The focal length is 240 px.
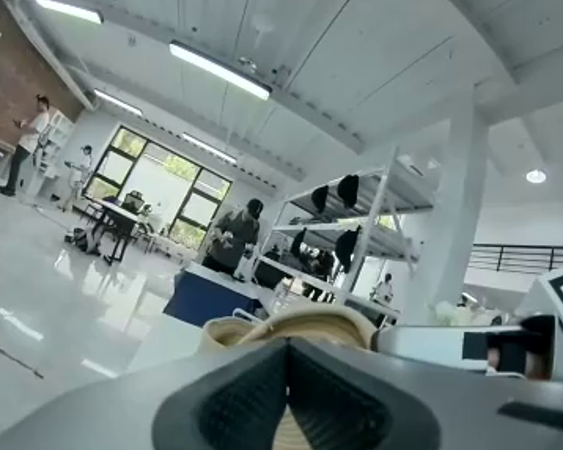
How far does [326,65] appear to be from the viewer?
2042mm

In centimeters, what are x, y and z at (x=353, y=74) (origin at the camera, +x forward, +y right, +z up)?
(201.8, 69.6, 146.1)

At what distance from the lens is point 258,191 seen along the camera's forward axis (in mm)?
5051

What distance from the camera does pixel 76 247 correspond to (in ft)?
8.791

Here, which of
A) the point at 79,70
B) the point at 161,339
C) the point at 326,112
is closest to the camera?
the point at 161,339

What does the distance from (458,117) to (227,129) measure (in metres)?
3.773

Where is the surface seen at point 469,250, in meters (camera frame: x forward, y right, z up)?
(1.296, 1.213, -0.174)

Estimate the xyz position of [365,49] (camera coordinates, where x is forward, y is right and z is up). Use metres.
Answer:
(1.687, 0.722, 1.504)

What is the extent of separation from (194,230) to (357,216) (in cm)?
343.3

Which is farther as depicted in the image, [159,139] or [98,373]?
[159,139]

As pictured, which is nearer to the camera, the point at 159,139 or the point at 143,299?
the point at 143,299

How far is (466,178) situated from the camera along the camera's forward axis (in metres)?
1.315

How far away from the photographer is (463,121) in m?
1.459

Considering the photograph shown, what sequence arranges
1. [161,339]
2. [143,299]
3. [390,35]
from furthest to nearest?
[143,299], [390,35], [161,339]

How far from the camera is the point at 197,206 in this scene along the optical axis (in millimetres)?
4670

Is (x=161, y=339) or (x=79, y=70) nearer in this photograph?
(x=161, y=339)

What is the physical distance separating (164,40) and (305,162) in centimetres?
301.2

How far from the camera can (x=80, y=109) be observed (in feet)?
13.156

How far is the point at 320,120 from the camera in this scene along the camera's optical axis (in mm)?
2765

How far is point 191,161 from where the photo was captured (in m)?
4.684

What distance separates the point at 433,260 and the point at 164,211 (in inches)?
182.82

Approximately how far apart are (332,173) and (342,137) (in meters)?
0.758

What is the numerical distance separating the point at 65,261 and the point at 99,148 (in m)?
3.209
